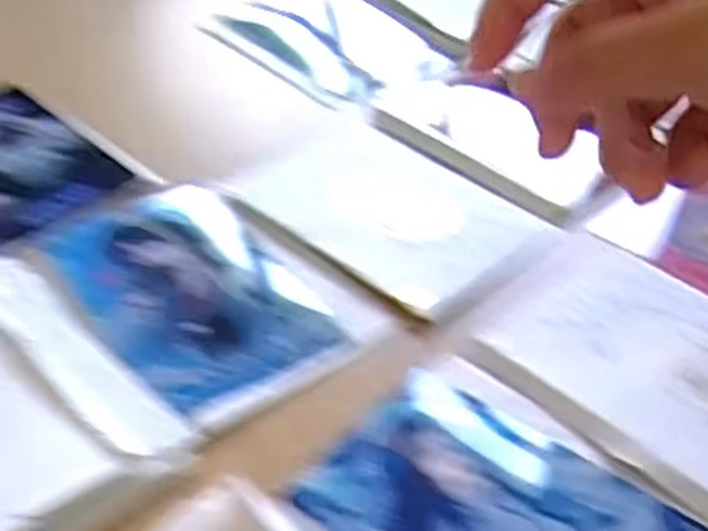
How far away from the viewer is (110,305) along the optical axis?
0.519m

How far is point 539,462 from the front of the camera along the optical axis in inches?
17.16

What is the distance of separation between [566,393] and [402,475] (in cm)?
10.0

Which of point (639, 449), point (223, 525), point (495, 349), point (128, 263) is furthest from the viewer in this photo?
point (128, 263)

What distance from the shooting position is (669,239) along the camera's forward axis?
22.70 inches

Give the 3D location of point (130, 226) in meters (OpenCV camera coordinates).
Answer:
(-0.134, -0.023, 0.576)

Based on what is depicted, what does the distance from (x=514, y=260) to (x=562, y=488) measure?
0.164 metres

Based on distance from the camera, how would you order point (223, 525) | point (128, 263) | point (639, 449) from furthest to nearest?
1. point (128, 263)
2. point (639, 449)
3. point (223, 525)

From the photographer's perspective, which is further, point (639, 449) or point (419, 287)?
point (419, 287)

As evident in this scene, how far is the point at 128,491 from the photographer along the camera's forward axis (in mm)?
420

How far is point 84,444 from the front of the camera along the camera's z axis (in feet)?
1.412

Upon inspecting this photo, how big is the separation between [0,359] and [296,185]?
21.9cm

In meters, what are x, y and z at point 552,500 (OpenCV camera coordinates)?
(0.089, 0.105, 0.422)

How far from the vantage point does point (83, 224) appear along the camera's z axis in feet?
1.903

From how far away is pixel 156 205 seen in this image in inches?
23.39

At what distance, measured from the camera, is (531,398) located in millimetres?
471

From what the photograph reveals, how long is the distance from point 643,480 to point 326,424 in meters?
0.151

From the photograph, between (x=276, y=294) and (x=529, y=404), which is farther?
(x=276, y=294)

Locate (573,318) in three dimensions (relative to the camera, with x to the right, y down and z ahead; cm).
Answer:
(12.0, 2.9, 51.3)

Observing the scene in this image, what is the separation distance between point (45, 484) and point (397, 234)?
9.66 inches

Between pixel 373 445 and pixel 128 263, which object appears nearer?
pixel 373 445

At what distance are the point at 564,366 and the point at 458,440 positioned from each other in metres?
0.078

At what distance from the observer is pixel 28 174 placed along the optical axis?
24.62 inches
